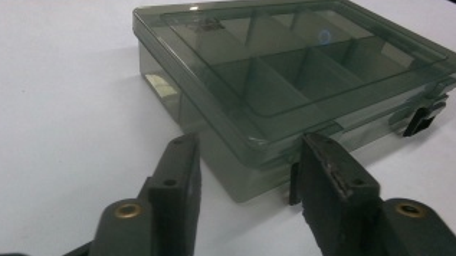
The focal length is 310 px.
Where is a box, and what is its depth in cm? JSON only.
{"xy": [265, 71], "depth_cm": 17.2}
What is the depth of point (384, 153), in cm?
20.7
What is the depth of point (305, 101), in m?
0.15
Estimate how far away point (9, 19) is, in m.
0.25
